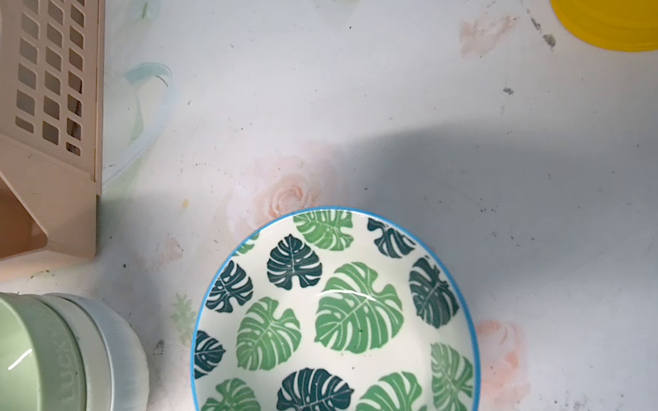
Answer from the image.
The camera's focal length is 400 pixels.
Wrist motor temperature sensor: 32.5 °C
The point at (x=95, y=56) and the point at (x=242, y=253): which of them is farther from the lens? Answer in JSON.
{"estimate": "point at (x=95, y=56)"}
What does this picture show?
A view of a pale, flower-patterned surface with a leaf-print dish, a peach-coloured plastic container with holes, some stacked pale round items and part of something yellow.
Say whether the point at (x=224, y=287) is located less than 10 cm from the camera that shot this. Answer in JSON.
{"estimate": false}
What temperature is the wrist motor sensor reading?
The wrist motor sensor reads 32.5 °C.
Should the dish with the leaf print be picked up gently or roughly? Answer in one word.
Gently
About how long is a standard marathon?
About 42.2 kilometres
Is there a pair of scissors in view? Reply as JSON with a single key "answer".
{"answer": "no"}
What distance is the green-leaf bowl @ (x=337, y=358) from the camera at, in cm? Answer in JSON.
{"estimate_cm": 20.4}
